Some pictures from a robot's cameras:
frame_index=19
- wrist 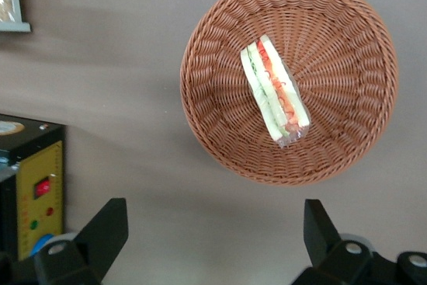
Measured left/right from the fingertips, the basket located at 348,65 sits 170 millimeters right.
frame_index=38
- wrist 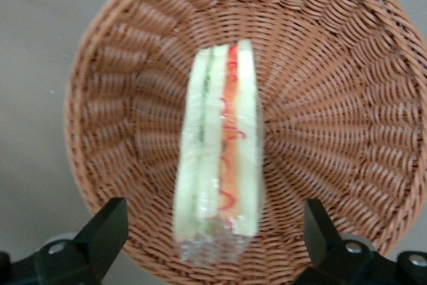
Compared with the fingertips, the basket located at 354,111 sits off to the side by 112 millimeters right.
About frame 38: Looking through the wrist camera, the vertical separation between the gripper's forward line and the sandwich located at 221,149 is 21 millimeters up.
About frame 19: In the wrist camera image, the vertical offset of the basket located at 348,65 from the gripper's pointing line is 66 millimeters up.
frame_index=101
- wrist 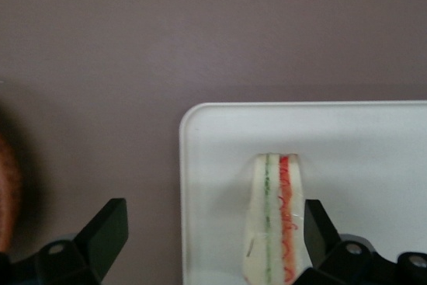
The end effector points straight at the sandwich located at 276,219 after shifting 49 millimeters right and 83 millimeters down.
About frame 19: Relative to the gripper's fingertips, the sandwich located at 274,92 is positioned 55 millimeters right, 34 millimeters up and 217 millimeters forward.
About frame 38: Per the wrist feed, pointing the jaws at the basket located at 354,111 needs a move up.
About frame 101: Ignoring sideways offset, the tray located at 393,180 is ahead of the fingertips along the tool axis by 179 millimeters.
